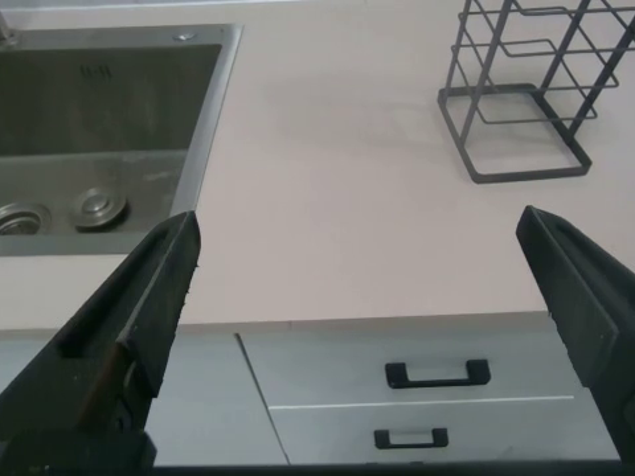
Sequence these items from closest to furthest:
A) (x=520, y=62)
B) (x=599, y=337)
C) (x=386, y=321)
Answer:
(x=599, y=337)
(x=386, y=321)
(x=520, y=62)

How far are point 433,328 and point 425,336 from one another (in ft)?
0.144

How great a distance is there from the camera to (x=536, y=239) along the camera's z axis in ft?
0.388

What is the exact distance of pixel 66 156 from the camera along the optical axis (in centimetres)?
75.0

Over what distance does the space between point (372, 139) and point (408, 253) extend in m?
0.163

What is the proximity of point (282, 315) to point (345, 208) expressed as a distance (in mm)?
127

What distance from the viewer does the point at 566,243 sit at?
10.8 cm

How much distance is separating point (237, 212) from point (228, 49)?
0.336 metres

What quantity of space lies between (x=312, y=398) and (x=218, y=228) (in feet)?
0.788

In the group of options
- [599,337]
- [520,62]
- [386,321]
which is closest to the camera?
[599,337]

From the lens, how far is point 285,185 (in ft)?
1.417

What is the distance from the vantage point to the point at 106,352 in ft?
0.265

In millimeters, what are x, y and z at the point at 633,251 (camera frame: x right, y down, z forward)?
(278, 12, 371)

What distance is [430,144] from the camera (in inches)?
18.61

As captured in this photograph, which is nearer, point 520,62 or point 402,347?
point 402,347

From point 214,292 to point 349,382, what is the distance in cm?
20.1

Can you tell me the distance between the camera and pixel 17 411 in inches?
2.77

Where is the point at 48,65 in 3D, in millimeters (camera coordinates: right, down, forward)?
(-403, -259, 660)

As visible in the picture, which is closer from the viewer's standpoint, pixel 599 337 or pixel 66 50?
pixel 599 337

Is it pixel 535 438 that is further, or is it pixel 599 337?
pixel 535 438

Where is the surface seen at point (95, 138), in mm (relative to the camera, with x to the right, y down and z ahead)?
(-371, -167, 736)

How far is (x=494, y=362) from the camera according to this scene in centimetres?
43.8

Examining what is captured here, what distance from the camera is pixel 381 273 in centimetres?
35.9
